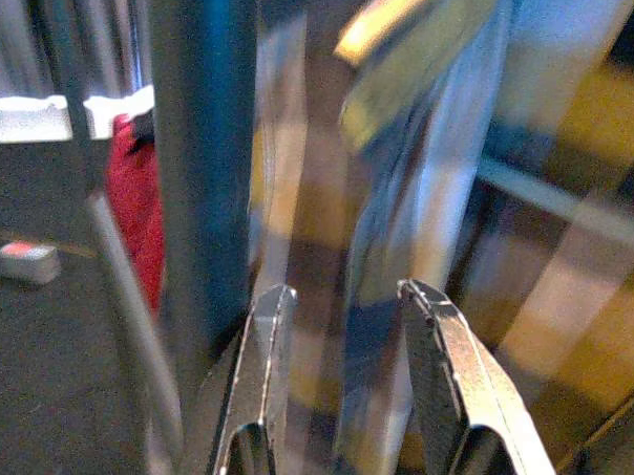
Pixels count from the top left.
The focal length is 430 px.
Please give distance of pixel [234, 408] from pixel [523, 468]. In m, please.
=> 0.046 metres.
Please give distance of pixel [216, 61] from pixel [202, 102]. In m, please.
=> 0.009 metres.
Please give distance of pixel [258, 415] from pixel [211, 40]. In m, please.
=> 0.067 metres.
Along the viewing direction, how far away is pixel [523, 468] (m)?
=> 0.063 metres.
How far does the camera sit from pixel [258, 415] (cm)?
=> 7.0 centimetres.
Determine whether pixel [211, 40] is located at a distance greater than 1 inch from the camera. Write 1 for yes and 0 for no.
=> 1
